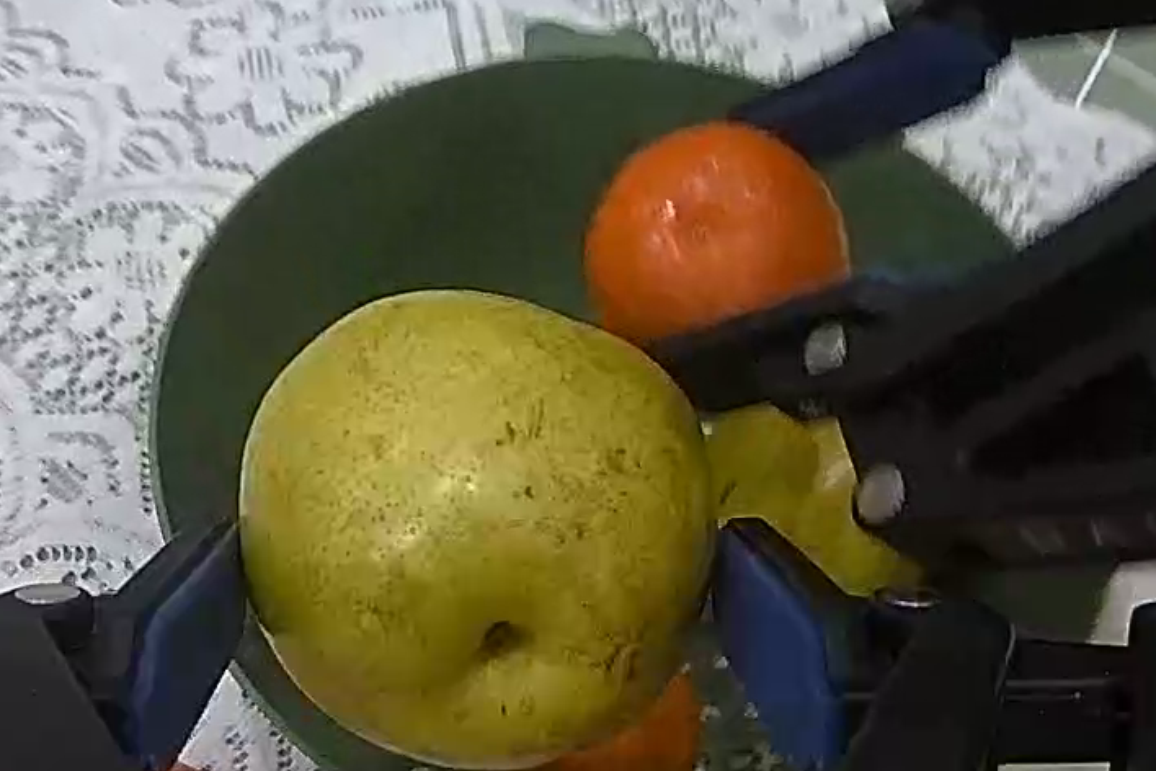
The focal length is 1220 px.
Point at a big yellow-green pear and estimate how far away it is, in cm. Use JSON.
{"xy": [469, 484], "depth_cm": 12.3}
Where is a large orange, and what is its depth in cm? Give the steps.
Pixel: (714, 226)
Opposite edges: (586, 263), (826, 185)
Apparent span = sqrt((826 - 586)^2 + (263 - 185)^2) = 252 px
True span: about 4.3 cm
Depth = focal length * true span / apparent span = 1220 * 4.3 / 252 = 20.8 cm
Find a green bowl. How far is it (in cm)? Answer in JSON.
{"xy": [469, 182], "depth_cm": 30.3}
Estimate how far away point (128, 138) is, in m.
0.39
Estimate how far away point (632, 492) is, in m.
0.13
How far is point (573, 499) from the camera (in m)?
0.12
